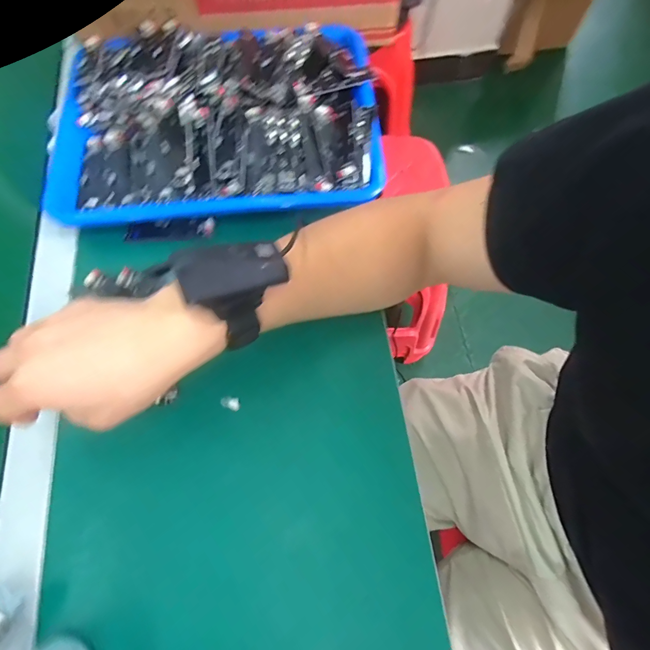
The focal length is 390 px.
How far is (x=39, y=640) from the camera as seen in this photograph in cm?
28.1

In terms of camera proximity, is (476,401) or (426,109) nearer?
(476,401)

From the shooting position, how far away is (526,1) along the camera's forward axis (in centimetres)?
135.5

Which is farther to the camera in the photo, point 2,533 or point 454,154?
point 454,154

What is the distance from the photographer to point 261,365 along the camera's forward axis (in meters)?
0.36

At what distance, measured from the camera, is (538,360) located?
46.0cm

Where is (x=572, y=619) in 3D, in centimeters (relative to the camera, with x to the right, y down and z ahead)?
(24.1, 28.6, 37.9)

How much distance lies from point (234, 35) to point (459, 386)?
493mm

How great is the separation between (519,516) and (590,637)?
0.369 ft

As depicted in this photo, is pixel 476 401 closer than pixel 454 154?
Yes

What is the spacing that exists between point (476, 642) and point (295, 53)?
2.193ft

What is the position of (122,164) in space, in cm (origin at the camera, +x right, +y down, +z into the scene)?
(-21.4, -17.0, 41.3)

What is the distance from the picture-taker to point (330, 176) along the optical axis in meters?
0.39

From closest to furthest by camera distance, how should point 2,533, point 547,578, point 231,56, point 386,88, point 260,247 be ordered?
1. point 260,247
2. point 2,533
3. point 547,578
4. point 231,56
5. point 386,88

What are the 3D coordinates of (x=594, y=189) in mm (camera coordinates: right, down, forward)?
(142, -72, 206)

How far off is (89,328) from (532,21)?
6.133ft

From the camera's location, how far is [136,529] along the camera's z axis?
1.046ft

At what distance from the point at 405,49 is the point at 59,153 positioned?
82.7 cm

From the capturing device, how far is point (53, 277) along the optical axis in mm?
397

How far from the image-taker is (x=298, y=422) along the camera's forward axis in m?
0.36

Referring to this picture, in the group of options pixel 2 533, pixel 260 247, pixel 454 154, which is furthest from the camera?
pixel 454 154

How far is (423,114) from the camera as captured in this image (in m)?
1.56

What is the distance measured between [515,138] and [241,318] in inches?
72.64
